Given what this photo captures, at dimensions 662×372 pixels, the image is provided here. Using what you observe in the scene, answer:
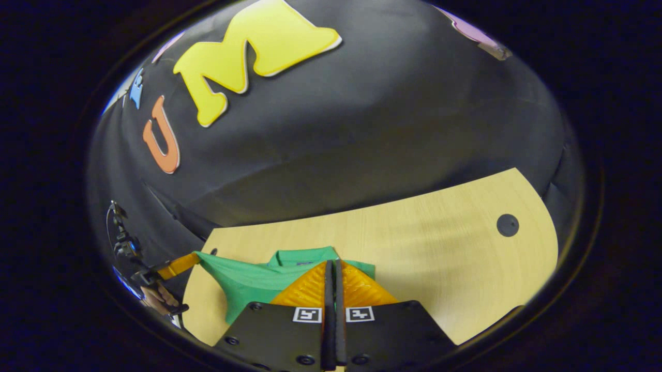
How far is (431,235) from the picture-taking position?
255mm

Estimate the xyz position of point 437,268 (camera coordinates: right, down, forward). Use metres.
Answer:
(0.172, 0.145, 0.198)

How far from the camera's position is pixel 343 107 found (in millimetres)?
217

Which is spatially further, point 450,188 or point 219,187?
point 219,187

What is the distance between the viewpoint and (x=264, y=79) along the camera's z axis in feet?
0.624

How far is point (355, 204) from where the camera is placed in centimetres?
38.6

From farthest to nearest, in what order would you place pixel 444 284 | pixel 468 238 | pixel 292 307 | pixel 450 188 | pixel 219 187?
pixel 219 187
pixel 450 188
pixel 468 238
pixel 444 284
pixel 292 307

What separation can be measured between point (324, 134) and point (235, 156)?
205 mm

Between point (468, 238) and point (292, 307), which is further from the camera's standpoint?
point (468, 238)

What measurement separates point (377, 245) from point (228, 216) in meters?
0.499

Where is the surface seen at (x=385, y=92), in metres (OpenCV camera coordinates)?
(0.077, -0.158, 0.189)

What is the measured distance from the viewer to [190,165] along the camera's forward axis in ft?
1.090

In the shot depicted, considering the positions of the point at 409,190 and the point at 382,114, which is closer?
the point at 382,114

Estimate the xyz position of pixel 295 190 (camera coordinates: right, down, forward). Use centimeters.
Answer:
(-8.2, 0.2, 36.9)

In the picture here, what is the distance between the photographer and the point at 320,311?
5.9 centimetres

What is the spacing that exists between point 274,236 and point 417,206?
377 millimetres

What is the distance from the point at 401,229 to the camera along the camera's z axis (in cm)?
29.9

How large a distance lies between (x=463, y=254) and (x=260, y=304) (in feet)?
0.961

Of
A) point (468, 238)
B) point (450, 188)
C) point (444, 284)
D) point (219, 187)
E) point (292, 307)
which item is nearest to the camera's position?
point (292, 307)

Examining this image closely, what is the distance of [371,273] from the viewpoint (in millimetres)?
247

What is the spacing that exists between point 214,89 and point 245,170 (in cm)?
22.2

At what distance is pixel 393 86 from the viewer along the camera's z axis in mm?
178

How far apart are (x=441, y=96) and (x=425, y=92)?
0.097 ft
